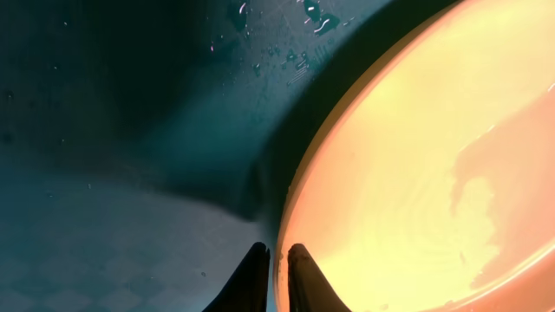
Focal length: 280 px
Relative to the camera, is the spot at pixel (163, 152) nearer than the spot at pixel (419, 256)? Write 1 for yes and 0 for no.
Answer:
1
If I drew a straight line from the spot at pixel (419, 256) to the spot at pixel (201, 18), how long would it be? In cm, please. Digits only.
Answer:
13.5
Find the distance between the spot at pixel (297, 251) and the camera. In cm, please. Digits only.
Answer:
8.5
what depth is the spot at pixel (201, 18) at
In cm, please. Digits only.
Answer:
7.2
